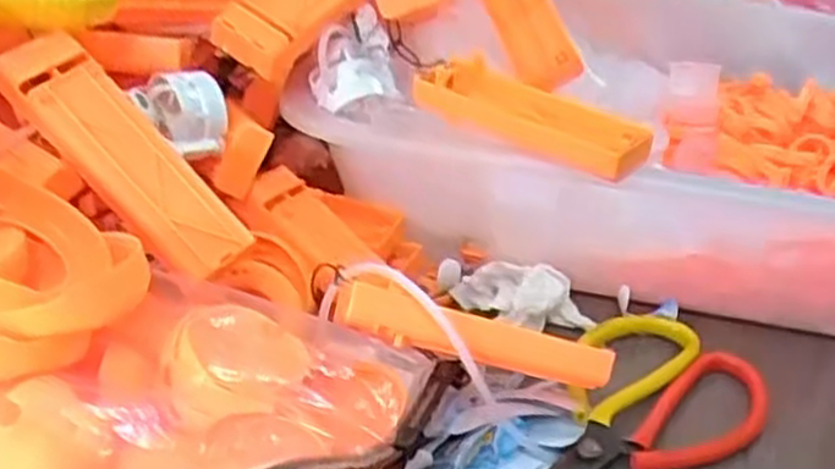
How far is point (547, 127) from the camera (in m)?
0.396
